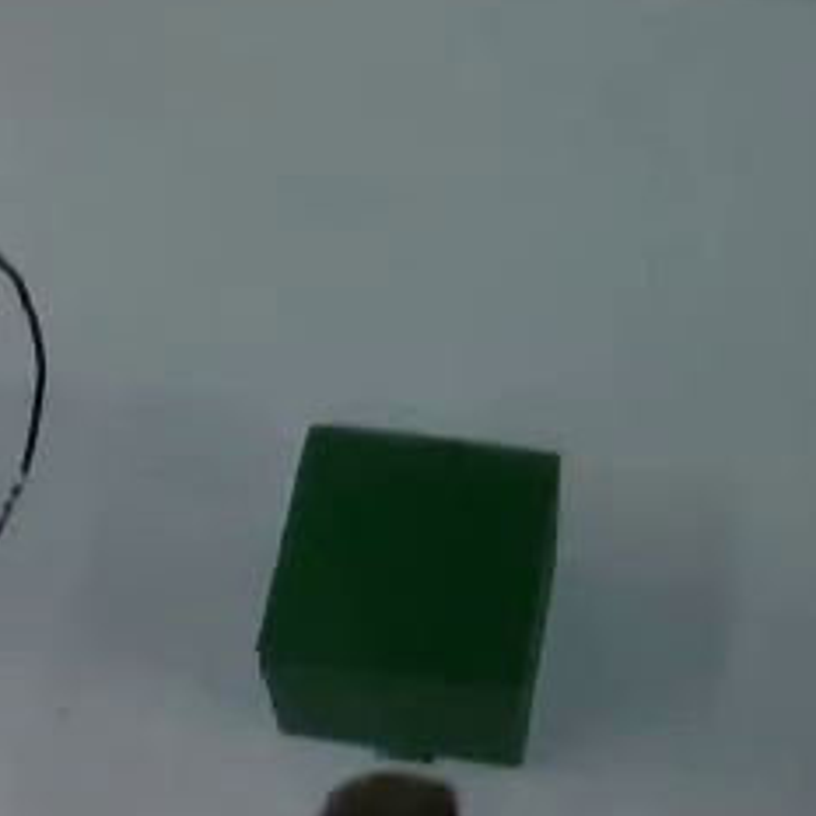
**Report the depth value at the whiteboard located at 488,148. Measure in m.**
0.495 meters

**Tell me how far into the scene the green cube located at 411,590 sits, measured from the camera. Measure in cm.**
38.1 centimeters

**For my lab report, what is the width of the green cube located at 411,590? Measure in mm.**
49 millimeters

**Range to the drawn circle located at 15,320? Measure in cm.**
47.1 centimeters

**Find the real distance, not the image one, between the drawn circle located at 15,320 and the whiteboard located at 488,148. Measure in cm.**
11.3 centimeters

